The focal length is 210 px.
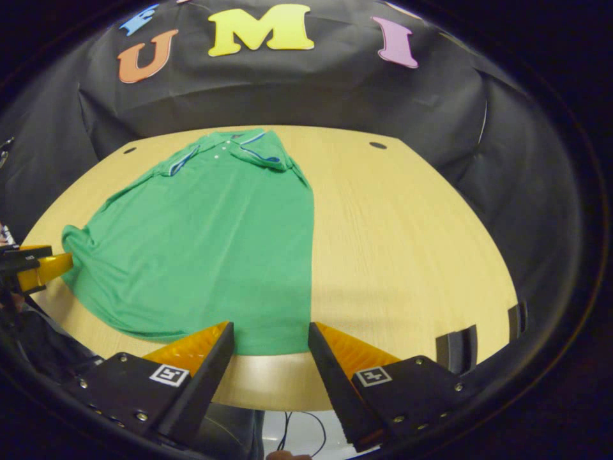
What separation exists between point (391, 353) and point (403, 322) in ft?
0.132

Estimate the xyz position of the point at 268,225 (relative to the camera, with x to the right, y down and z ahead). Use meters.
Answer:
(-0.048, -0.006, 0.258)

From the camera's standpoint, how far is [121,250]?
191mm

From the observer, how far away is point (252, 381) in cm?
12.1

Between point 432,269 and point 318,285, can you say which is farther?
point 432,269

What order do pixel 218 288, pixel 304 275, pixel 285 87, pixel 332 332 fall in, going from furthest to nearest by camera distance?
pixel 285 87, pixel 304 275, pixel 218 288, pixel 332 332

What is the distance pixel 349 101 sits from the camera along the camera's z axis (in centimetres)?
56.1

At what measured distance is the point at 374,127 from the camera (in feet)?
2.101

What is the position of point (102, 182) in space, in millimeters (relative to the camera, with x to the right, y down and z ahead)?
(-532, -156, 320)

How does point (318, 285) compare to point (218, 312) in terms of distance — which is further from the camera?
point (318, 285)

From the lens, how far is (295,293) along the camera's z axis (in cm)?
19.2

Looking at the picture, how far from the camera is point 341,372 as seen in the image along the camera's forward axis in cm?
7.6

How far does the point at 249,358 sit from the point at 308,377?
0.055 m

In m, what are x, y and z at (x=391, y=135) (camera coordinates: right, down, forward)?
(0.343, -0.407, 0.663)

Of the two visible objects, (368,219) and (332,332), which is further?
(368,219)

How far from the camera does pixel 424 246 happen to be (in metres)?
0.259

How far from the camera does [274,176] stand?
349 millimetres

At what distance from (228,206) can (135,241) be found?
0.152 m

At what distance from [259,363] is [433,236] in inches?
11.85

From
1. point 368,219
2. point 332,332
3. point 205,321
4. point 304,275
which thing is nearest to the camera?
point 332,332

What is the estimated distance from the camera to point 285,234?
9.83 inches

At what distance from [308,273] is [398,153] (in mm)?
514

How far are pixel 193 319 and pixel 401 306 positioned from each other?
8.39 inches
